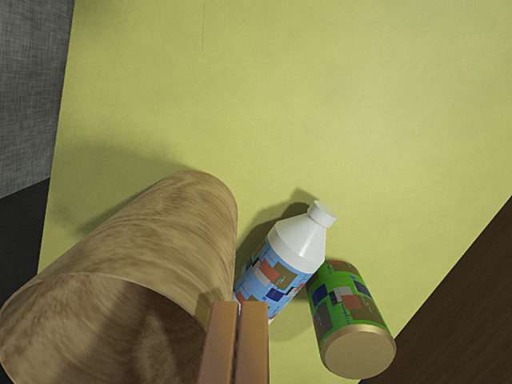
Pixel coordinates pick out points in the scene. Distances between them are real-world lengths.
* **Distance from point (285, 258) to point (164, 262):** 16 cm
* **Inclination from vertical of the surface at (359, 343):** 90°
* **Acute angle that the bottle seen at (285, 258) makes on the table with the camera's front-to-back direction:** 29°
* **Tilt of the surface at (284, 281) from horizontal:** 1°
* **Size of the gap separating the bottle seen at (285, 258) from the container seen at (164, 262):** 3 cm
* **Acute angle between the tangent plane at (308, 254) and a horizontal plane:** 34°
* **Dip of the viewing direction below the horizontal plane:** 69°
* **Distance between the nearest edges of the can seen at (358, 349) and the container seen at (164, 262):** 11 cm
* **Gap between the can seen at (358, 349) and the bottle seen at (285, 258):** 2 cm
